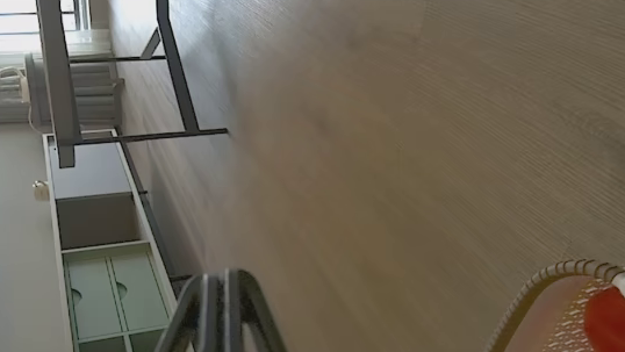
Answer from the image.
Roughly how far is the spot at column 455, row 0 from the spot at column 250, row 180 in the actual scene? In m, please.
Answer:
~0.846 m
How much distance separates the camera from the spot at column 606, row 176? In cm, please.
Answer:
~55.7 cm
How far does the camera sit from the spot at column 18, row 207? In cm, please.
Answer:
~256.0 cm
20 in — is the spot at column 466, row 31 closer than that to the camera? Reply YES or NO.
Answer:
NO
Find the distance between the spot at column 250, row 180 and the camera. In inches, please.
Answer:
~57.6 in
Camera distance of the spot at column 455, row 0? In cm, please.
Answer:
~70.9 cm
